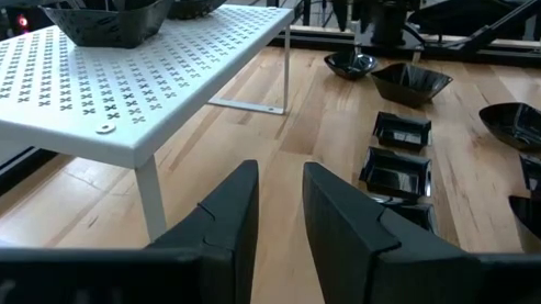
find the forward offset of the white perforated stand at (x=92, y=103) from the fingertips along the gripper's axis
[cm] Around 9.6 centimeters forward.
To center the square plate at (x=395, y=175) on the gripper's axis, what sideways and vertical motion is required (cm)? Aligning the claw with the square plate at (x=395, y=175) in gripper coordinates takes 13.1 centimeters to the right and 11.9 centimeters down.
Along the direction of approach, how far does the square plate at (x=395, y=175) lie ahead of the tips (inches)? Approx. 8.6 inches.
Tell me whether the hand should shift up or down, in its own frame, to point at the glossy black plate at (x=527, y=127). For pointing at the glossy black plate at (x=527, y=127), the required vertical shift in the gripper frame is down.
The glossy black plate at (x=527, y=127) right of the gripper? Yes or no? yes
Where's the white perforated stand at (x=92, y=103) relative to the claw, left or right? Easy: left.
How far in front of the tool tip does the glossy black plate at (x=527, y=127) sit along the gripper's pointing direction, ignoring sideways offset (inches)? The glossy black plate at (x=527, y=127) is 11.5 inches ahead.
